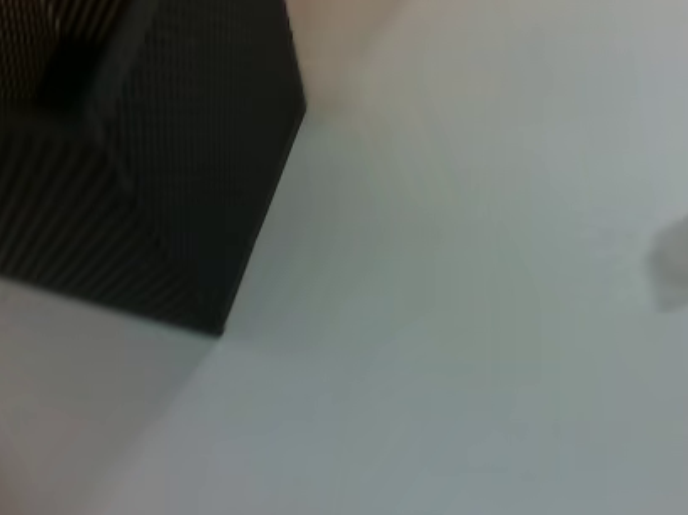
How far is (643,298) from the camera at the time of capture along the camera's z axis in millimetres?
246

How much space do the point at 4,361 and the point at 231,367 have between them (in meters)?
0.06

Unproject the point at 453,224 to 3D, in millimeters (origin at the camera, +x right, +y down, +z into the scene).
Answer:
(28, -8, 259)

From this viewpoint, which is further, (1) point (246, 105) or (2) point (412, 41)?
(2) point (412, 41)

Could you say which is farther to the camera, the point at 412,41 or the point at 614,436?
the point at 412,41

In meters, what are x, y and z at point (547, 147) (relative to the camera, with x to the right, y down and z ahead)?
(0.052, -0.028, 0.265)

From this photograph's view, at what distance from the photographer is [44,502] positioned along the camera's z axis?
0.24 metres

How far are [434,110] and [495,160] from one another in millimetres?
22

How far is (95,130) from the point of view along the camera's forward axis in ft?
0.50

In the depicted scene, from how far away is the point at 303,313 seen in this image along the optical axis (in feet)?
0.83

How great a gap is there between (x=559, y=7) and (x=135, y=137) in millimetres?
155

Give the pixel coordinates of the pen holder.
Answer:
[74, 100]

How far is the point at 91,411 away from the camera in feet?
0.81

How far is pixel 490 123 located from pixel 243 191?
74mm

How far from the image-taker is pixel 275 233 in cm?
26.2

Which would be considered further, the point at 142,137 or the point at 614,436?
the point at 614,436

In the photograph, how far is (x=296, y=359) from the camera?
9.79 inches

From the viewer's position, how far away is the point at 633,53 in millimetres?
273
